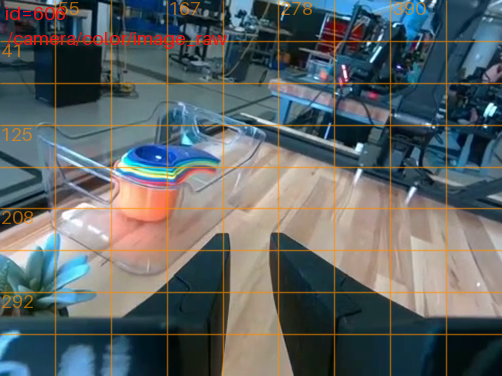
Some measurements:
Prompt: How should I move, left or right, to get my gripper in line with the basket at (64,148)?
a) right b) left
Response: b)

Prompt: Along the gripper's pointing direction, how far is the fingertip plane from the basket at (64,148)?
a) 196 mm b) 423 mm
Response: a)

